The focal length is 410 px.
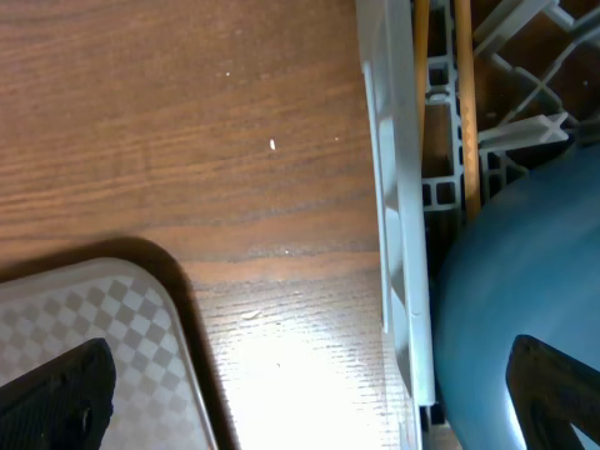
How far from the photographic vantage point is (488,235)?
0.587 feet

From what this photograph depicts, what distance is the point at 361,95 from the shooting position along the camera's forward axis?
0.247 m

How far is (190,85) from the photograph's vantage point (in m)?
0.261

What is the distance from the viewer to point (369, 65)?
22.4 centimetres

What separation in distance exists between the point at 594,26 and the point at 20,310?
1.300ft

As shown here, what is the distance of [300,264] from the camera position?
26.5cm

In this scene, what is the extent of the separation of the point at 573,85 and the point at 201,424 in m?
0.319

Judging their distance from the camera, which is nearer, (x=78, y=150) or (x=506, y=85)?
(x=506, y=85)

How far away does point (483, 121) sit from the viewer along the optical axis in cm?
23.6

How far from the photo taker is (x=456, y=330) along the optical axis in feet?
0.583

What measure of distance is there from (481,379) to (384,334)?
0.099 metres

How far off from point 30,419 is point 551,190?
7.39 inches

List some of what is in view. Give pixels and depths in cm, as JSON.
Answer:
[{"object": "dark-blue bowl", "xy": [581, 250], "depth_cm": 14.8}]

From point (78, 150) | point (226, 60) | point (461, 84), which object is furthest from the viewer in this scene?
point (78, 150)

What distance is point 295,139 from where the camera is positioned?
0.256 metres

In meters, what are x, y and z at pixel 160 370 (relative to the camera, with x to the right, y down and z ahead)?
(-0.098, 0.102, 0.284)

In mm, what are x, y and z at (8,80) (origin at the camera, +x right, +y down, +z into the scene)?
(-201, -100, 277)

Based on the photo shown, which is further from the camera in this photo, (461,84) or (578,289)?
(461,84)
